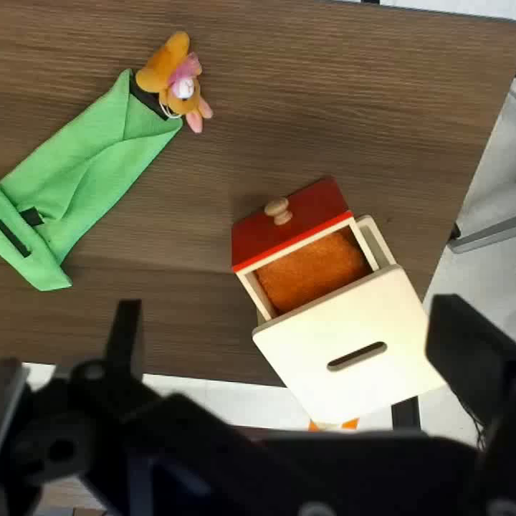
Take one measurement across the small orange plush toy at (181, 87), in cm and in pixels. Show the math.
Physical size ≈ 4.9 cm
Opposite edges: (162, 108), (201, 67)
Size in pixels = √((201 - 162)² + (108 - 67)²) = 57 px
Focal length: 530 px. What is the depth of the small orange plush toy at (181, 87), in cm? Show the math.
Depth = focal length × physical size / size in pixels = 530 × 4.9 / 57 = 45.6 cm
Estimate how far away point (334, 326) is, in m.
0.484
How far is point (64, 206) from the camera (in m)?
0.530
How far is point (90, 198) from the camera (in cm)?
52.9
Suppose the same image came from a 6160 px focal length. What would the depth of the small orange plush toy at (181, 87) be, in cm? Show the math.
Depth = focal length × physical size / size in pixels = 6160 × 4.9 / 57 = 529.5 cm
